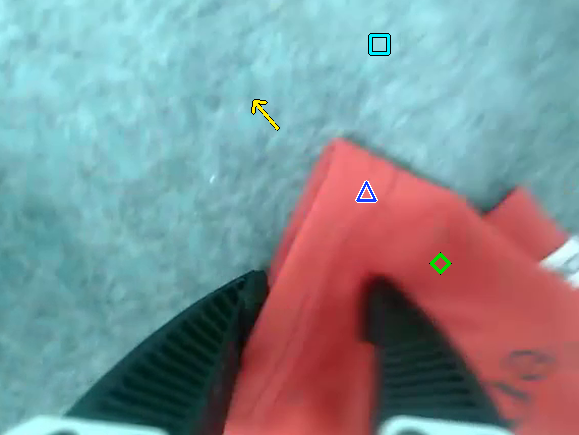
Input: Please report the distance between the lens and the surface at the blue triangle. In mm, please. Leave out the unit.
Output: 113
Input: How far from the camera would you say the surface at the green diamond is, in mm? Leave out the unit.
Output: 121
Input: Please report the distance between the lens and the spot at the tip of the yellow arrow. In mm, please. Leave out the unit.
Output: 104
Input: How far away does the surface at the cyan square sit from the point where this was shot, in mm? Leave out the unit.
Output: 100
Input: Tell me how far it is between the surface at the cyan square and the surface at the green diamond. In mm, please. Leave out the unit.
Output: 58
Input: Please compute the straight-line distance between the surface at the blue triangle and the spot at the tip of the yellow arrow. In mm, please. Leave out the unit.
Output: 35
